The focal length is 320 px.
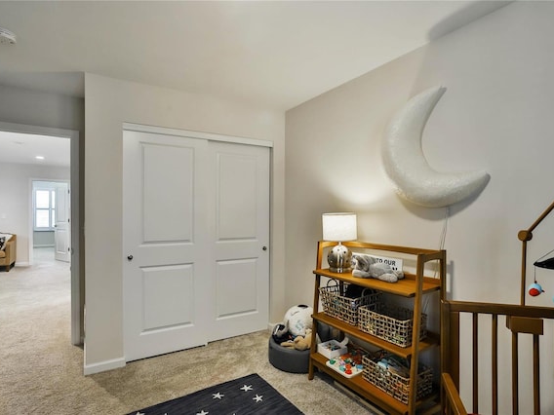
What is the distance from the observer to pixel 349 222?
2.35 meters

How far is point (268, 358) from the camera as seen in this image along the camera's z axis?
107 inches

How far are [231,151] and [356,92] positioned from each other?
1336mm

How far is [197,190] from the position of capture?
3.02m

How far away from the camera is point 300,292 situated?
10.5 feet

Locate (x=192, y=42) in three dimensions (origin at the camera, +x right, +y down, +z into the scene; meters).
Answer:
(-0.55, -1.07, 2.08)

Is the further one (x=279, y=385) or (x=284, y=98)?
(x=284, y=98)

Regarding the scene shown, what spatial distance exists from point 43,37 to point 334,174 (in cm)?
228

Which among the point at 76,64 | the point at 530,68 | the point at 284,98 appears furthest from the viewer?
the point at 284,98

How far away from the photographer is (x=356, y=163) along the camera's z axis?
2.59m

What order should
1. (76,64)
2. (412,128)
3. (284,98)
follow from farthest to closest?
1. (284,98)
2. (76,64)
3. (412,128)

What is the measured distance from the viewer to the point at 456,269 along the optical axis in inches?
74.8

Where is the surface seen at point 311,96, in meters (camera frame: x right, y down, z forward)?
(0.33, -1.06, 3.04)

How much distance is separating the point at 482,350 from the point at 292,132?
2476 millimetres

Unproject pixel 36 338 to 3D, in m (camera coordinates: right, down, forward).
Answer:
(-2.41, 1.31, 3.22)

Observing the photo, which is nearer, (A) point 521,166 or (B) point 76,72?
(A) point 521,166

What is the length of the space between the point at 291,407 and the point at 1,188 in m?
8.19

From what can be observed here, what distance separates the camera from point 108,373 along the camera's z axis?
2.53 meters

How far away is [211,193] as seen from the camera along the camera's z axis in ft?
10.2

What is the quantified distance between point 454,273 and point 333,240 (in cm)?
80

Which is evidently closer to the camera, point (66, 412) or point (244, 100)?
point (66, 412)

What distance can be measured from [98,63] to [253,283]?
238 cm

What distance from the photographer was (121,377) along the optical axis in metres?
2.47
